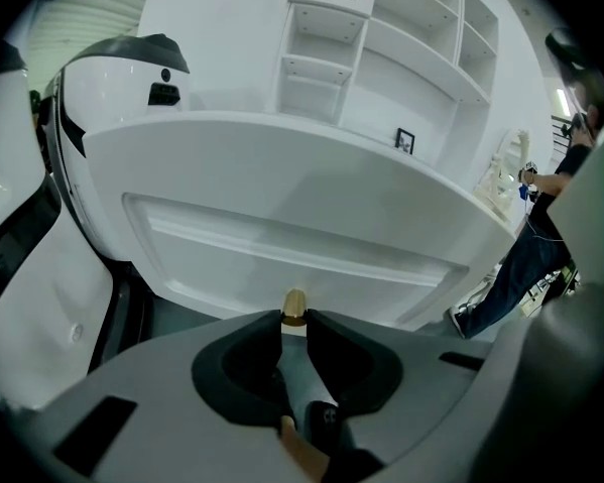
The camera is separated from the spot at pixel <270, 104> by 0.47 m.
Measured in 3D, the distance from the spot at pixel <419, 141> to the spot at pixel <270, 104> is 0.86 m.
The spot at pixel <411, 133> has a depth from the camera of 0.67 m.
